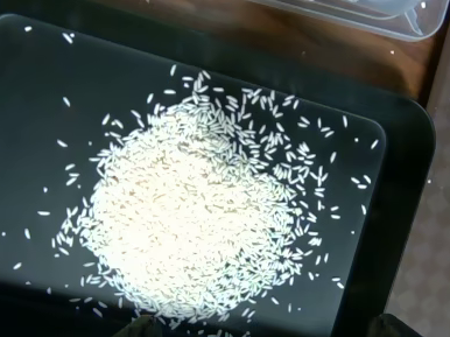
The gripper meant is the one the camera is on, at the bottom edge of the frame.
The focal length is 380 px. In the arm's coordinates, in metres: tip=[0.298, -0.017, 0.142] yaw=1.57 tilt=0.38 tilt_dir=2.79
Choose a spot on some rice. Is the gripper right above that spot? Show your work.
Rice: pixel (197, 212)
Where the gripper would land: (229, 230)
Gap right in the picture ≈ -0.019 m
Gap up in the picture ≈ 0.012 m
Picture right, in the arm's axes = (cos(yaw), sin(yaw)) = (cos(1.57), sin(1.57)) = (0.001, 1.000)
Picture up, in the arm's axes = (-sin(yaw), cos(yaw)) = (-1.000, 0.001)
Move = gap right * picture right + gap up * picture up = -0.019 * (0.001, 1.000) + 0.012 * (-1.000, 0.001) = (-0.012, -0.019) m
Goal = tip + move = (0.298, -0.017) + (-0.012, -0.019) = (0.286, -0.036) m
Length of the move = sqrt((-0.012)^2 + (-0.019)^2) = 0.022 m
Lined up (within 0.02 m)? 0.022 >= 0.02, so no
